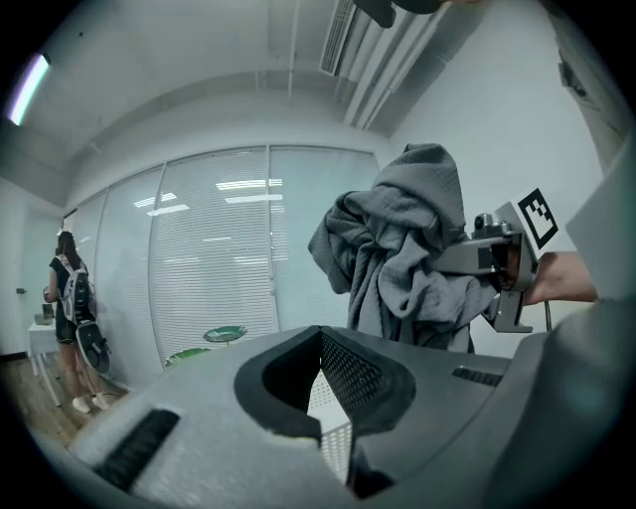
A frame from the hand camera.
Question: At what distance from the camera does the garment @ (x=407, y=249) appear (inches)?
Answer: 4.1

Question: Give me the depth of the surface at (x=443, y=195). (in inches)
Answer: 3.7

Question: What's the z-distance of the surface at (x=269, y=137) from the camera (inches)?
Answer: 45.7

